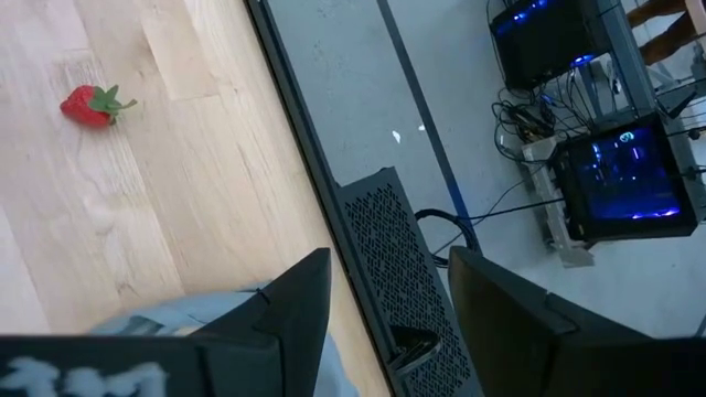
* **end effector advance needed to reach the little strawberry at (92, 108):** 198 mm.
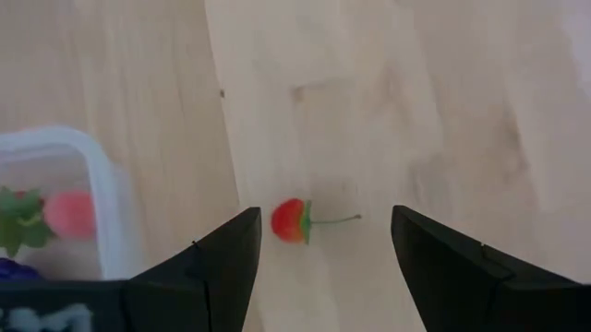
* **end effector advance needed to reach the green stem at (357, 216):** 74 mm.
